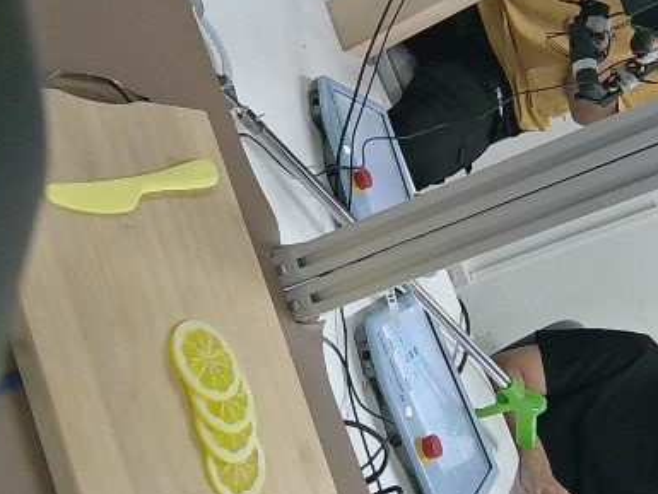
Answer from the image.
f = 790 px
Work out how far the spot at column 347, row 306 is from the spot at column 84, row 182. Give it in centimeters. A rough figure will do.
Roughly 55 centimeters
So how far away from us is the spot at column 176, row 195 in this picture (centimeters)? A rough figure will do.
Roughly 58 centimeters
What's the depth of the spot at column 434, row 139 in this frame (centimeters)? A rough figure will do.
Roughly 147 centimeters
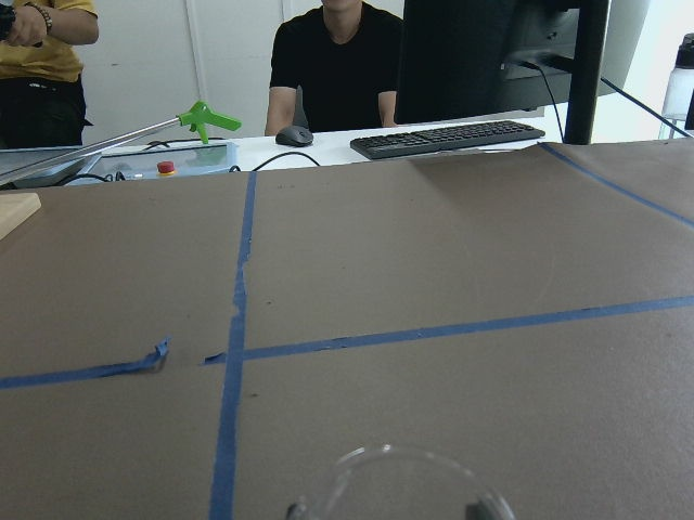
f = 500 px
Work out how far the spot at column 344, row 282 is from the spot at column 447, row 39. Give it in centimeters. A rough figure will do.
Roughly 47 centimeters
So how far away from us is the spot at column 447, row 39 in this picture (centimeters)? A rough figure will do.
Roughly 69 centimeters
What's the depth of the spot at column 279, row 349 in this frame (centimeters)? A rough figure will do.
Roughly 31 centimeters
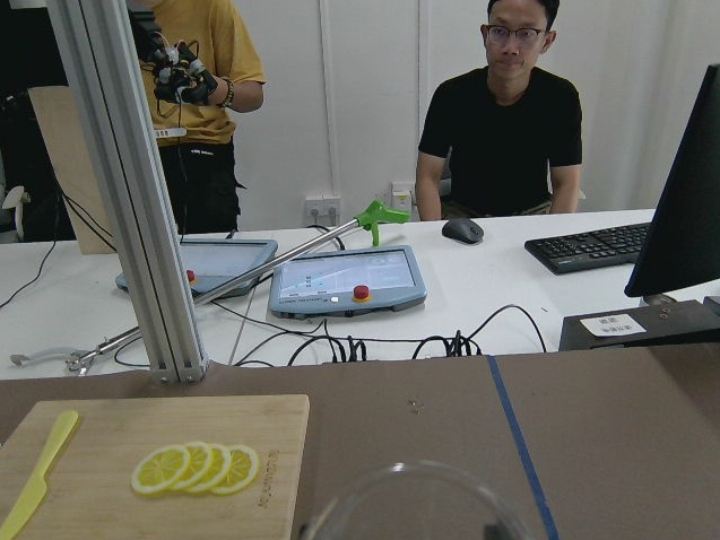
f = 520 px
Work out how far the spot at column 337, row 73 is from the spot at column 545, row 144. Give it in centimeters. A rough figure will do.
Roughly 118 centimeters
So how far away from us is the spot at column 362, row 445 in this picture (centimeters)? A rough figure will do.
Roughly 56 centimeters
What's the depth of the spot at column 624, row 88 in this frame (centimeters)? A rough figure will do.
Roughly 222 centimeters
